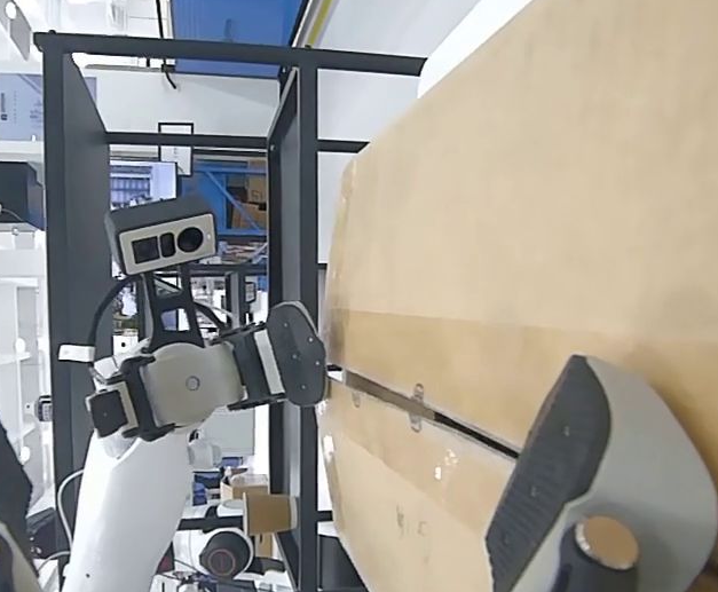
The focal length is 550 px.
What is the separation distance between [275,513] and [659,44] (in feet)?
3.04

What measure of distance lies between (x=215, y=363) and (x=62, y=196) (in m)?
0.49

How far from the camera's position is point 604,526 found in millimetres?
73

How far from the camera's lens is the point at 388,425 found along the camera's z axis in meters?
0.26

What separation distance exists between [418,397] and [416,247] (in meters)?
0.06

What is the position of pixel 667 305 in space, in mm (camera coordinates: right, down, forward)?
(53, 3, 100)

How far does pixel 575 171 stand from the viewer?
0.13m

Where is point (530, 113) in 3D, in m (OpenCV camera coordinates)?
(0.043, -0.045, 0.147)

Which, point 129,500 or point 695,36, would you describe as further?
point 129,500

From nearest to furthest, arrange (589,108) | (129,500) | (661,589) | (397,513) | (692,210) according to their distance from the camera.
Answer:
(661,589) → (692,210) → (589,108) → (397,513) → (129,500)

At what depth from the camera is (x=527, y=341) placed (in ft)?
0.47

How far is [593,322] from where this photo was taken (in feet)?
0.39

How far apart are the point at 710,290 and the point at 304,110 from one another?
2.343 ft

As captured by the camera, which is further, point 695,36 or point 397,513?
point 397,513

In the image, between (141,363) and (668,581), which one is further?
(141,363)

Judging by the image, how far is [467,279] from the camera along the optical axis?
17.8cm

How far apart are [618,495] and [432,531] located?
0.15 m

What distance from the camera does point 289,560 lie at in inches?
34.20

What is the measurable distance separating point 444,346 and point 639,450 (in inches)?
4.49

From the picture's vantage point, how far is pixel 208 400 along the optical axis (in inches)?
12.72

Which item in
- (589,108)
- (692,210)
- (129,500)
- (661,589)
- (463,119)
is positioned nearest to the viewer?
(661,589)

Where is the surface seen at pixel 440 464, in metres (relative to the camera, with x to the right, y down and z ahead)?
(0.029, 0.064, 0.202)

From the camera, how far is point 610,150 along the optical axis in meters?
0.12
